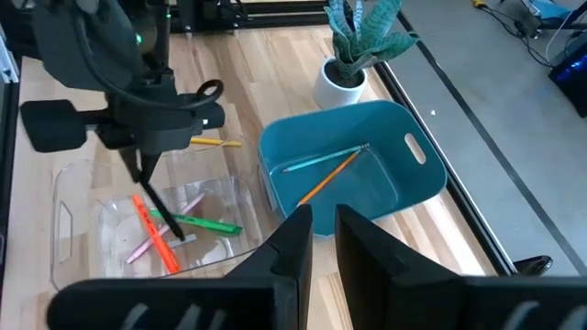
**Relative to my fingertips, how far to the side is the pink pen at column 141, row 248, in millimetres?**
left 244

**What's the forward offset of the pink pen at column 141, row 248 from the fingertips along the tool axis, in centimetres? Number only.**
26.9

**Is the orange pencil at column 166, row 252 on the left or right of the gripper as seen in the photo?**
left

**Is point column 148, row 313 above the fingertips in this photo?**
no

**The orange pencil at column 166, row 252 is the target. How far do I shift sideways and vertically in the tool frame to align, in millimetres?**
left 207 / down 217

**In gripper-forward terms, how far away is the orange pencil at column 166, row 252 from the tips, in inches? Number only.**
10.5

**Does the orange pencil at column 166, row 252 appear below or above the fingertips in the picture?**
below

